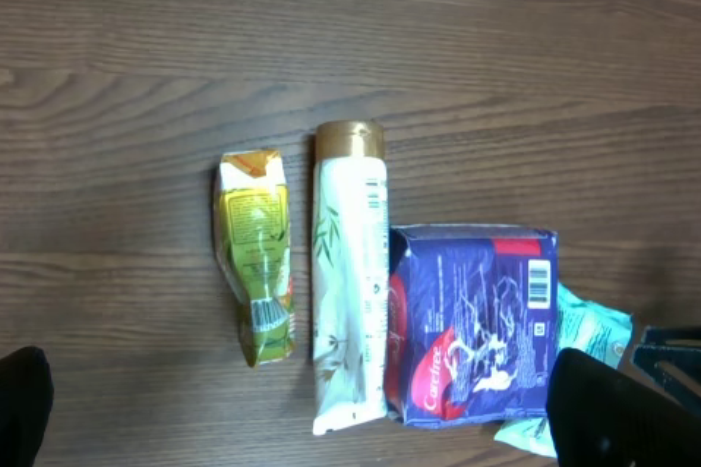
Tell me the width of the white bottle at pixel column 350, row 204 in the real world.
5.0 centimeters
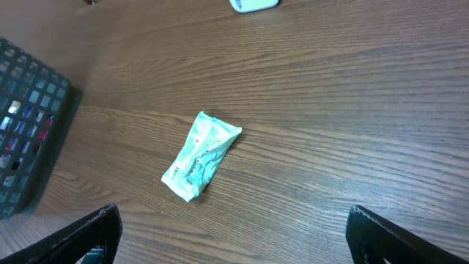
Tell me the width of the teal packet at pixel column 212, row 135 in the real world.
5.6 centimeters
